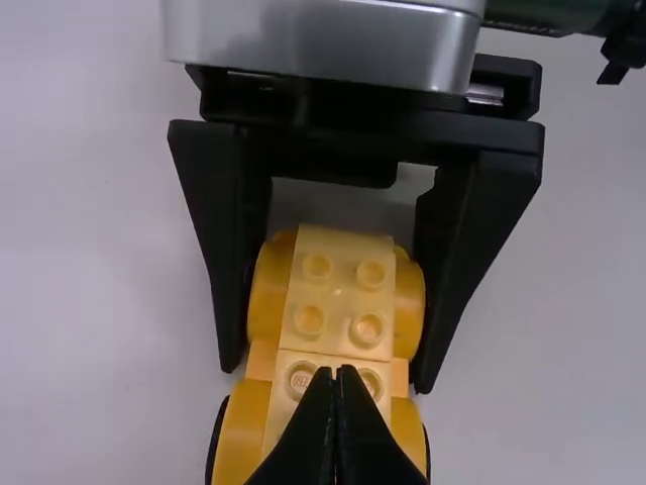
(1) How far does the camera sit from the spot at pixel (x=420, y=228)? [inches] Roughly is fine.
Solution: Somewhere near 6 in.
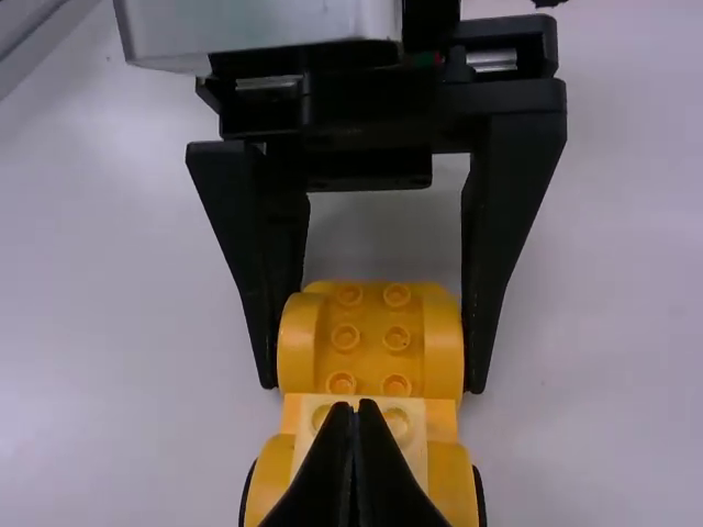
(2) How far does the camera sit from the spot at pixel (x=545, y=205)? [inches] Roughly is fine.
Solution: Somewhere near 7 in.
